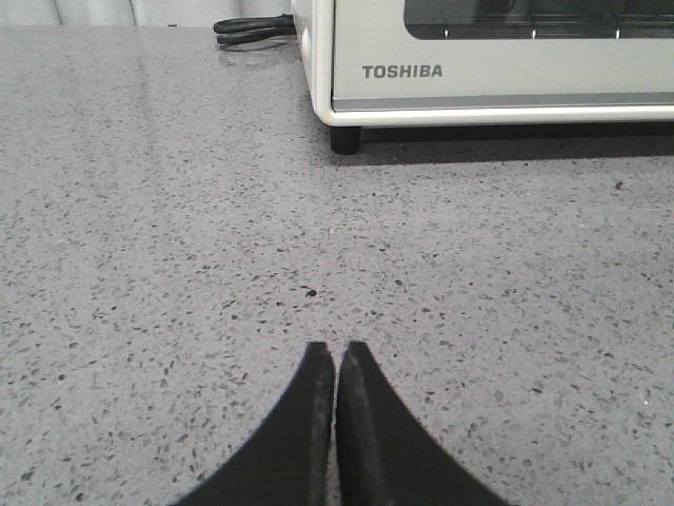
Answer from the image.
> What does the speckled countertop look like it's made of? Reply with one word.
Granite
> closest to cam between the oven at column 495, row 75 and the point at column 274, row 61?
the oven at column 495, row 75
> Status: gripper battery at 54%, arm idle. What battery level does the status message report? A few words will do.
54% battery
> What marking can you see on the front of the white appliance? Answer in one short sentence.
It has the word TOSHIBA printed in grey capital letters.
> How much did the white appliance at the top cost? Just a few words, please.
Can't tell from the photo
